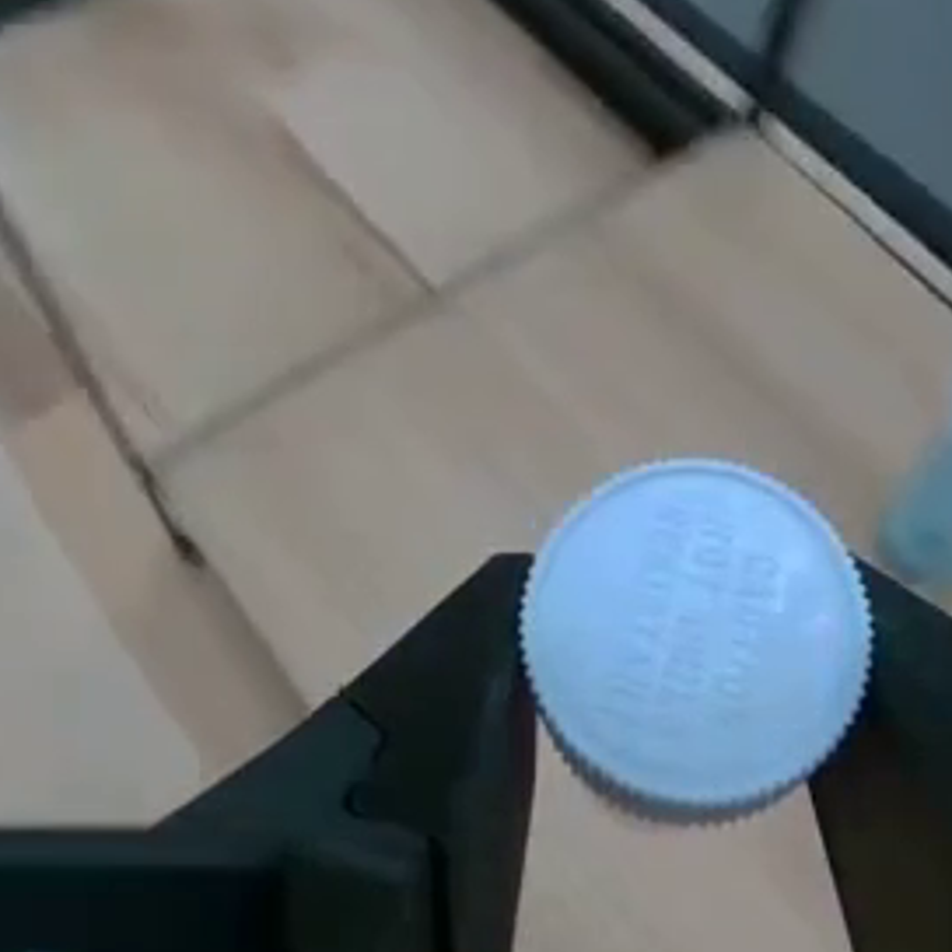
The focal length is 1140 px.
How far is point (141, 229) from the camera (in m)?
0.362
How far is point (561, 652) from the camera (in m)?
0.084
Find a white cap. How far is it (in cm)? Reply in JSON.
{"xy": [694, 610], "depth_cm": 8.4}
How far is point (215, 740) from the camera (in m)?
0.284
